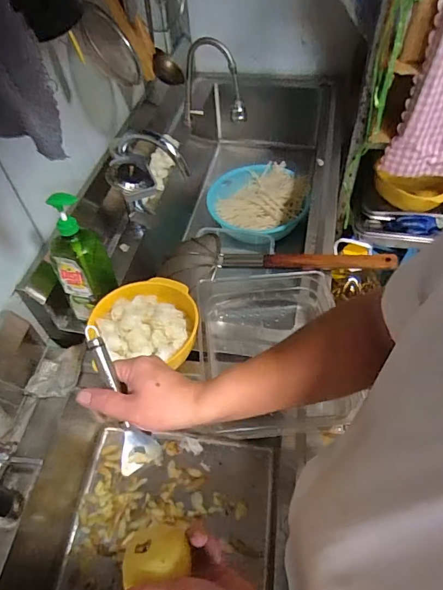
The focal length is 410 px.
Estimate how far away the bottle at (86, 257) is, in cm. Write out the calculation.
Edge pixels: (50, 195), (98, 300)
Actual span parallel to the image plane ≈ 21.9 cm
Span in the image = √((98 - 50)² + (300 - 195)²) = 115 px
Distance from the camera = focal length · actual span / span in the image = 410 · 21.9 / 115 = 78.1 cm
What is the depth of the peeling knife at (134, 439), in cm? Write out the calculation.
Edge pixels: (92, 325), (132, 474)
Actual span parallel to the image plane ≈ 18.0 cm
Span in the image = √((132 - 92)² + (474 - 325)²) = 154 px
Distance from the camera = focal length · actual span / span in the image = 410 · 18.0 / 154 = 47.9 cm
